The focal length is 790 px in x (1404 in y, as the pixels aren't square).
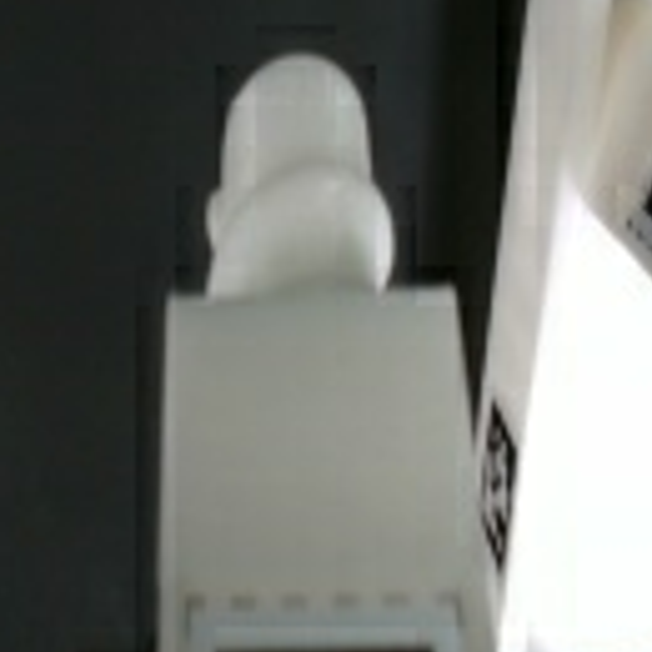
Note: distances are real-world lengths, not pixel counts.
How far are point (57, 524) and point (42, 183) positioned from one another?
55 millimetres

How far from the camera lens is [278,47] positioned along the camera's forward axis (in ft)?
0.659

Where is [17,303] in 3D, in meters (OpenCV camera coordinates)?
(-0.083, -0.003, 0.207)

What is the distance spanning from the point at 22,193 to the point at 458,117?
11.4 centimetres

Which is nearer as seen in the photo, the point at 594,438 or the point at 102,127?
the point at 102,127

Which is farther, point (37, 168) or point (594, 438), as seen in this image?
point (594, 438)

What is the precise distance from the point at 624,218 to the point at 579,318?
5.0 cm

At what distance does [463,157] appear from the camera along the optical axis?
0.210 m

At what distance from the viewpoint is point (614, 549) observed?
234 millimetres

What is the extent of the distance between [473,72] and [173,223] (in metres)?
0.081

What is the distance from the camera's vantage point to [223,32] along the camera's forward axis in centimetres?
19.9

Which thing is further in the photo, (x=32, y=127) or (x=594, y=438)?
(x=594, y=438)

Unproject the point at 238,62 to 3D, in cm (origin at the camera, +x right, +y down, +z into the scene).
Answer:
(-2.2, -3.8, 20.0)

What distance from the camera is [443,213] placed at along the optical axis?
0.212 meters

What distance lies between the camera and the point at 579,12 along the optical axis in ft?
0.606

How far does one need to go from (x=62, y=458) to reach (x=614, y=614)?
0.525 ft

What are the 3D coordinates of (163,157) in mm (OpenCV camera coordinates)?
(-42, -25, 203)

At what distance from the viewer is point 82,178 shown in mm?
202

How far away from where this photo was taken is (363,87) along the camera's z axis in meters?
0.205

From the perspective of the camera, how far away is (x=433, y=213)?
8.36 inches

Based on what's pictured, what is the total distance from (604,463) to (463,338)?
1.78 inches
